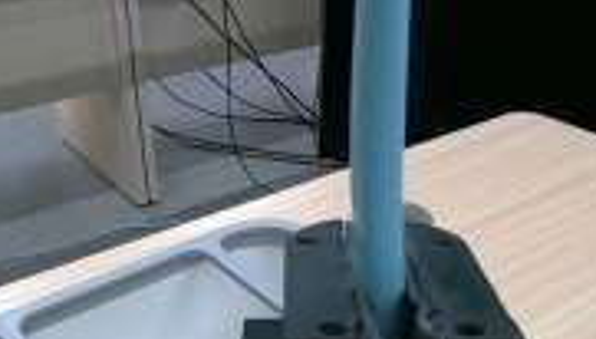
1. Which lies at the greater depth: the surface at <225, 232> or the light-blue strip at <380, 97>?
the surface at <225, 232>
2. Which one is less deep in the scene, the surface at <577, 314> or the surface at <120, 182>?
the surface at <577, 314>
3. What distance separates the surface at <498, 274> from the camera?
17.8 inches
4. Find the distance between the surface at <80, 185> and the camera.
79.7 inches
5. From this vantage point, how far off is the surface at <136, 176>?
73.6 inches
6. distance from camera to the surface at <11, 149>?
87.9 inches
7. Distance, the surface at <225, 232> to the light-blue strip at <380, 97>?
7.7 inches
